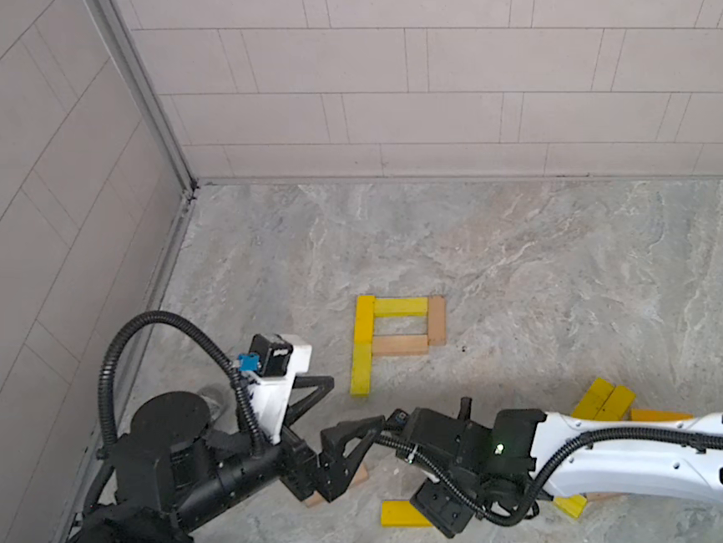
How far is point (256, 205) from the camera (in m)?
1.190
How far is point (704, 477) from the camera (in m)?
0.461
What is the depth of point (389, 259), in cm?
110.2
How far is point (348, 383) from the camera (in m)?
0.942
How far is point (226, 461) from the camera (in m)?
0.528
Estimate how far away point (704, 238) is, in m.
1.136
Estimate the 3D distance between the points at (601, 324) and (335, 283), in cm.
46.1
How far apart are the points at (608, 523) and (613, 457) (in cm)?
37.9
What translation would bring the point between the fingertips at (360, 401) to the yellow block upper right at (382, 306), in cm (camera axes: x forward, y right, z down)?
40.6, -2.4, -4.8
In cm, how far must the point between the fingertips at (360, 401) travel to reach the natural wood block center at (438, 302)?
40.5
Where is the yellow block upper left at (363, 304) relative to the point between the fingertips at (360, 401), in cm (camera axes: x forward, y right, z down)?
39.0, -5.4, -5.3
